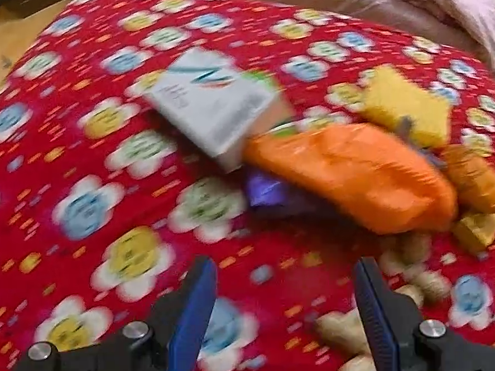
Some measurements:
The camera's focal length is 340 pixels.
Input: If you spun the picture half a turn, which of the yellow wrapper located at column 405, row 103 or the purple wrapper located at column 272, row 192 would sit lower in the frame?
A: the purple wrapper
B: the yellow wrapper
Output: B
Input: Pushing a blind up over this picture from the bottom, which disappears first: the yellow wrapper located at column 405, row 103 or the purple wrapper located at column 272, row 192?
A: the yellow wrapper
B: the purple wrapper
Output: B
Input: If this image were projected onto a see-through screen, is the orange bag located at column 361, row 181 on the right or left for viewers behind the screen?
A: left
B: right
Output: A
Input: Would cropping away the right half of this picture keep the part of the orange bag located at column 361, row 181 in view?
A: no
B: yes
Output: A
